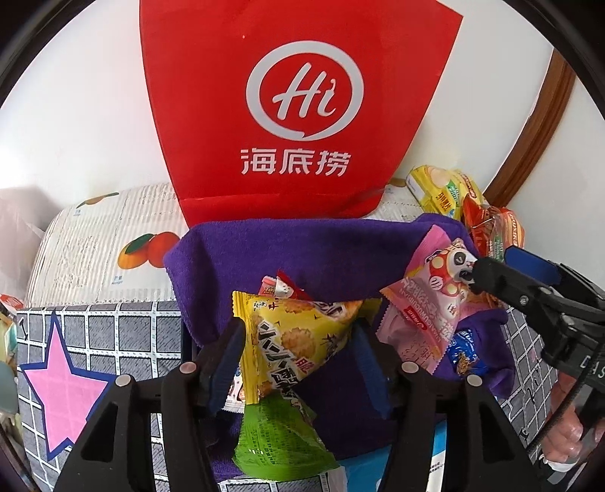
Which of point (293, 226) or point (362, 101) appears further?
point (293, 226)

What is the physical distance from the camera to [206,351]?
0.084 m

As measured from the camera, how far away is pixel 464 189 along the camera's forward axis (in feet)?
0.968

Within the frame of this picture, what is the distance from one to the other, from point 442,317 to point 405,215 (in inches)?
8.40

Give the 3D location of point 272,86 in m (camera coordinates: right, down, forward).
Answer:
(-0.018, -0.120, 0.126)

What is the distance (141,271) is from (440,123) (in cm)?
48.7

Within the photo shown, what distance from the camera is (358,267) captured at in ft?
0.790

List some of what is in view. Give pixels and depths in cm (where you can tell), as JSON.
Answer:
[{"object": "green packet", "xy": [280, 443], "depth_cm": 9.5}, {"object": "small red packet", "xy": [282, 288], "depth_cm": 17.7}, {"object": "purple towel", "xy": [321, 249], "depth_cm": 23.8}, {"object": "yellow snack packet", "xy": [299, 341], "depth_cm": 11.0}, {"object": "pink star", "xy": [64, 386]}]

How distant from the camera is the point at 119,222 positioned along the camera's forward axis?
0.240 meters

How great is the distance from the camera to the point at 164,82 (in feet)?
0.334

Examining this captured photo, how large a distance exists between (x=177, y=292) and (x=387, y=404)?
169mm

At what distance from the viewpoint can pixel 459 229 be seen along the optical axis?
0.256 metres

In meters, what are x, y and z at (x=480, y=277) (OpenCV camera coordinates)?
(0.113, 0.010, 0.112)

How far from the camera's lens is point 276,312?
10.9 cm

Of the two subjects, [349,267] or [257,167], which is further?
[349,267]

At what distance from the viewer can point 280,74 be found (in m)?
0.118

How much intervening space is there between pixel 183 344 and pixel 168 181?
245 mm
